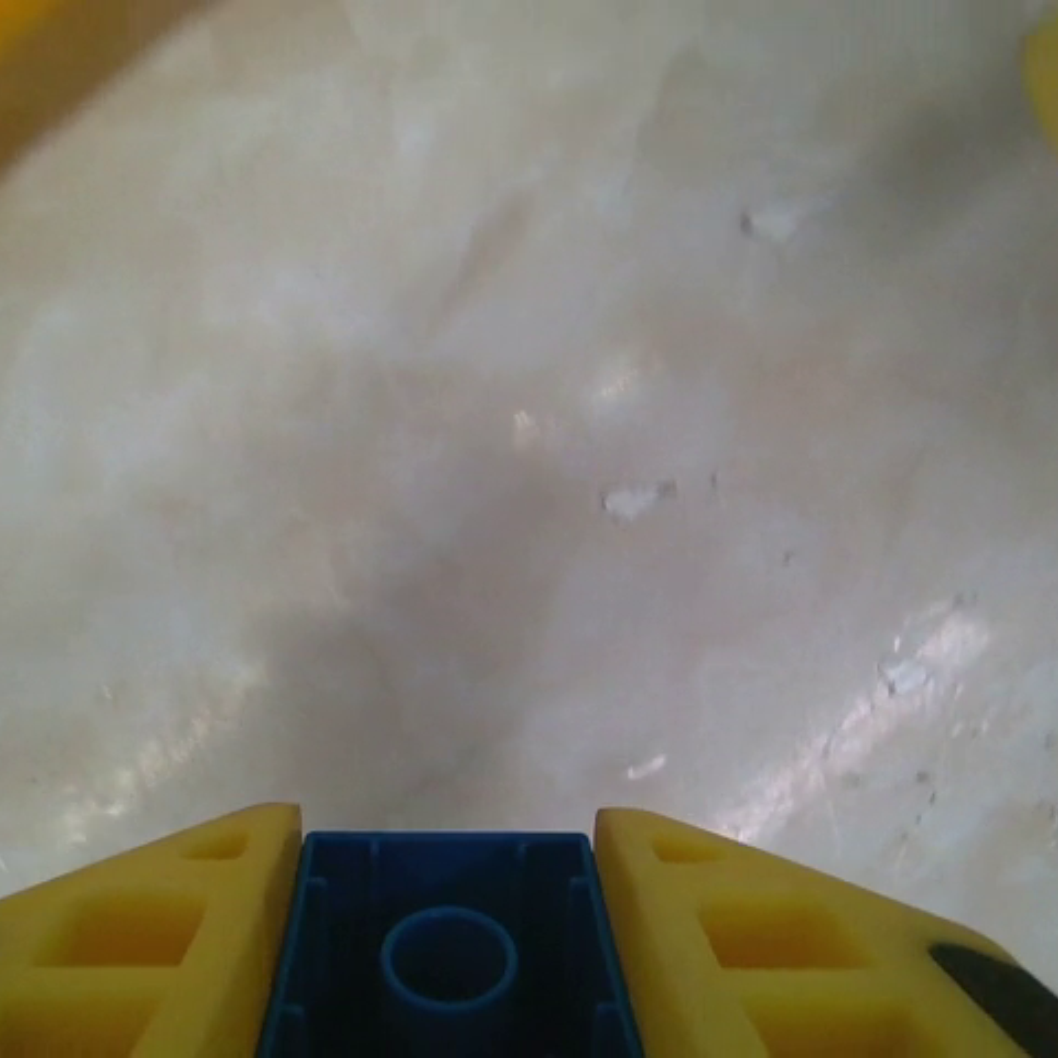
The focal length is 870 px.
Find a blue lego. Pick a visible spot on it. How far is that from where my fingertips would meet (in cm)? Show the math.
Where the fingertips would meet: at (449, 852), depth ≈ 9.4 cm
Blue lego: at (435, 946), depth ≈ 7.9 cm
Forward = object depth − fingertip depth = 7.9 − 9.4 = -1.5 cm
Right of the fingertips ≈ -0.1 cm
Down from the fingertips ≈ 0.3 cm
Straight-line distance = √(forward² + right² + down²) = √((-1.5)² + (-0.1)² + 0.3²) = 1.5 cm
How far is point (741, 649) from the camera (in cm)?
14.3
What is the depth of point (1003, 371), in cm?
14.2
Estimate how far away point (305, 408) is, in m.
0.141
